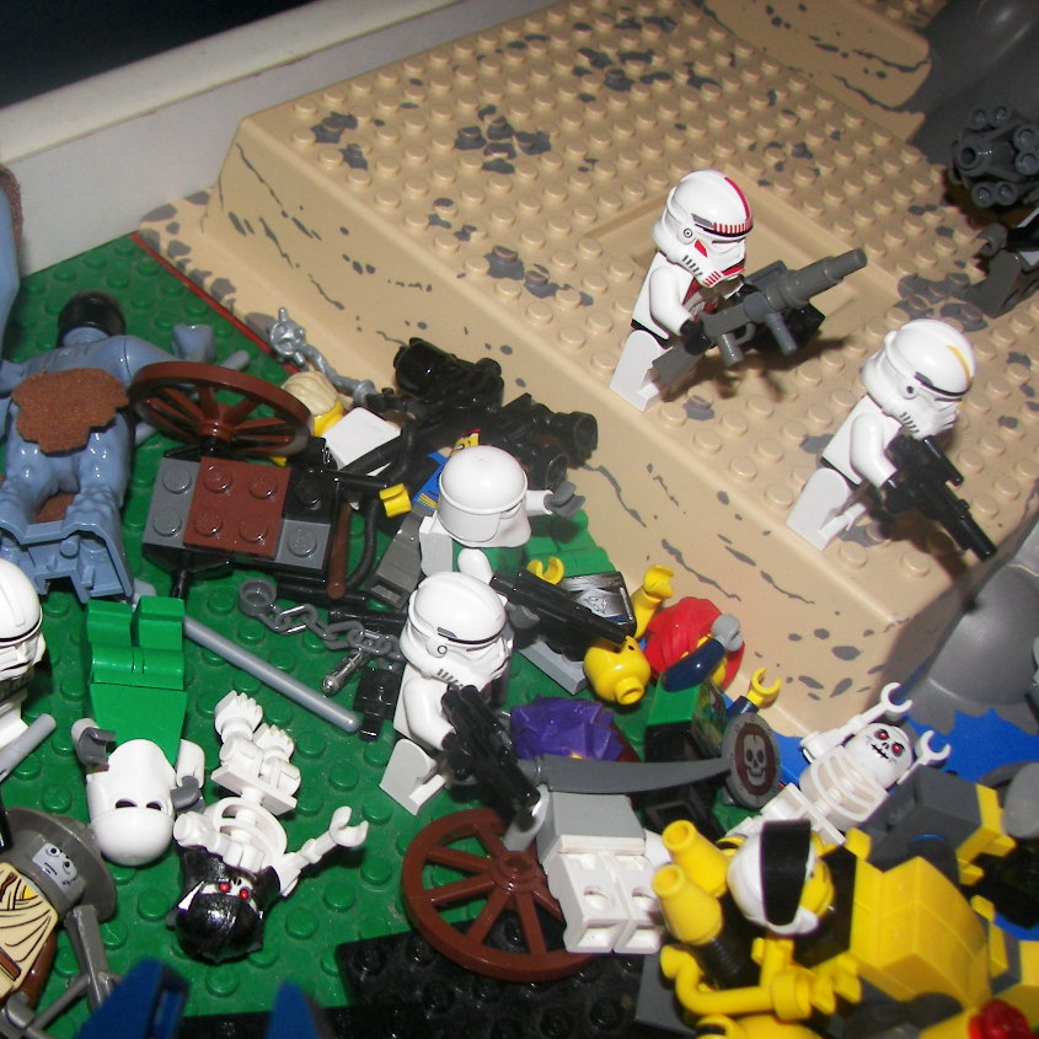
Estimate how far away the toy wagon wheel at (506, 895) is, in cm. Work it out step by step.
Endpoints: (450, 813), (543, 982)
True size ~ 2.9 cm
Size in the image = sqrt((543 - 450)**2 + (982 - 813)**2) = 193 px
Focal length ~ 1640 px
Depth = focal length * true size / size in the image = 1640 * 2.9 / 193 = 24.6 cm
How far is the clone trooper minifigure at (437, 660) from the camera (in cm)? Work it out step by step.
Endpoints: (463, 550), (431, 798)
True size ~ 3.9 cm
Size in the image = sqrt((463 - 431)**2 + (798 - 550)**2) = 250 px
Depth = focal length * true size / size in the image = 1640 * 3.9 / 250 = 25.6 cm
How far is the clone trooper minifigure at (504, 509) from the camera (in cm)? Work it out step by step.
Endpoints: (420, 556), (582, 499)
True size ~ 3.0 cm
Size in the image = sqrt((582 - 420)**2 + (556 - 499)**2) = 172 px
Depth = focal length * true size / size in the image = 1640 * 3.0 / 172 = 28.6 cm
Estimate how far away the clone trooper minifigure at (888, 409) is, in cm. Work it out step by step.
Endpoints: (937, 320), (822, 549)
True size ~ 4.1 cm
Size in the image = sqrt((937 - 822)**2 + (549 - 320)**2) = 256 px
Depth = focal length * true size / size in the image = 1640 * 4.1 / 256 = 26.3 cm
